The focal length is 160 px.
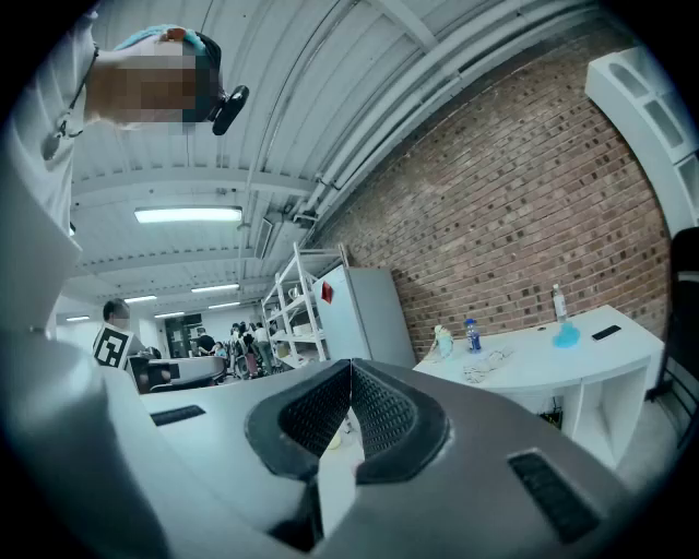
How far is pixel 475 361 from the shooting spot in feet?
2.274

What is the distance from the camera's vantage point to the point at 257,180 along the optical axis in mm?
1499

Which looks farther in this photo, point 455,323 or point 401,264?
point 401,264

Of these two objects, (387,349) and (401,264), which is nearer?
(387,349)

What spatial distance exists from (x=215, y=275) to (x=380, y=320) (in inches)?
177.81

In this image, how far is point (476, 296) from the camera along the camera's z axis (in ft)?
3.233

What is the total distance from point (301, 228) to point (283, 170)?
87.4 cm

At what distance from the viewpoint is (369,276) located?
1292 millimetres

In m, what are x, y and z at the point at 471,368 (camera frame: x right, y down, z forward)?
(0.524, 0.384, 0.573)

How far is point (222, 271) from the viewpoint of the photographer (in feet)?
11.695

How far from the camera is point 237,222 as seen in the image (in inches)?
88.52

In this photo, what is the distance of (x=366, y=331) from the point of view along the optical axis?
43.83 inches

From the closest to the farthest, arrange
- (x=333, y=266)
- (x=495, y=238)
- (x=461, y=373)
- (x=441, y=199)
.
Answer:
1. (x=461, y=373)
2. (x=495, y=238)
3. (x=441, y=199)
4. (x=333, y=266)

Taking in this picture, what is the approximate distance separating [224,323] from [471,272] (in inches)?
233.38

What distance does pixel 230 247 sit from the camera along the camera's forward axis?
2785 mm

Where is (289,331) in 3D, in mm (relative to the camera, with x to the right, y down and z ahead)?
(-835, 711, 2158)

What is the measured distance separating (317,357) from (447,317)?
1.721 meters

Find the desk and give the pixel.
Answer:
(546, 355)
